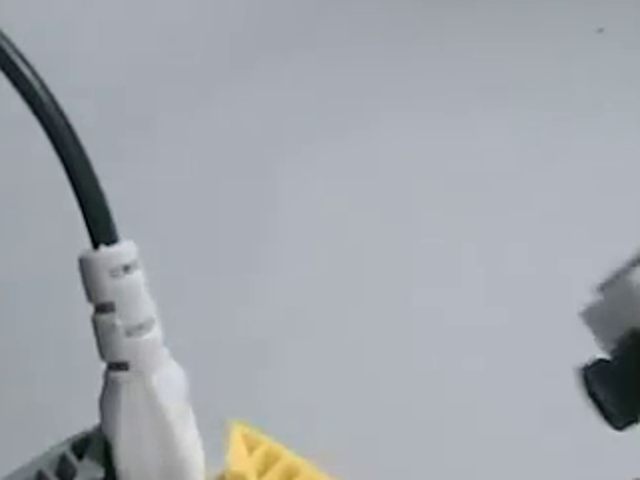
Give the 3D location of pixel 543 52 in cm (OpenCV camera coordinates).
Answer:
(28.2, -23.9, 123.5)

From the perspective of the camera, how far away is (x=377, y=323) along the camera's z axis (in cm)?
104.8

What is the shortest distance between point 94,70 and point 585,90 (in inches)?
29.11

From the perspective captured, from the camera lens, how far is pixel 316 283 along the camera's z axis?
110.5 cm

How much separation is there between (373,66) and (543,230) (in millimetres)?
381

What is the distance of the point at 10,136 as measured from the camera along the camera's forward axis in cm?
143.3

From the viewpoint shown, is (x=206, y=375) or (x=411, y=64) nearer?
(x=206, y=375)

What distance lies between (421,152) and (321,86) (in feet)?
0.686

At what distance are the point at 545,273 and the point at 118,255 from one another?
3.106ft

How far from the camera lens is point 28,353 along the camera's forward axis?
3.882ft

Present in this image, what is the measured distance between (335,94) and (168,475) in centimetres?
120.4

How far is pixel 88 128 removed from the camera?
1395 mm

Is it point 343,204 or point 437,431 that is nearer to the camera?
point 437,431

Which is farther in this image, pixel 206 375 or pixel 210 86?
pixel 210 86

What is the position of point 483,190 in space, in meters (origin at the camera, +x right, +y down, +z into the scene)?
(0.192, -0.058, 1.120)

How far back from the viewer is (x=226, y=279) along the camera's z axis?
1150 mm

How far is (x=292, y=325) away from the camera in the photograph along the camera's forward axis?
108.1 centimetres

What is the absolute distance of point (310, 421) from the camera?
100.2 centimetres

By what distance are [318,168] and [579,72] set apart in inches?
13.37

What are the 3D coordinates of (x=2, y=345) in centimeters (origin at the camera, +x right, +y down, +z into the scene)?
(-43.6, 14.5, 120.5)

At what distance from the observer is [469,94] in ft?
4.023
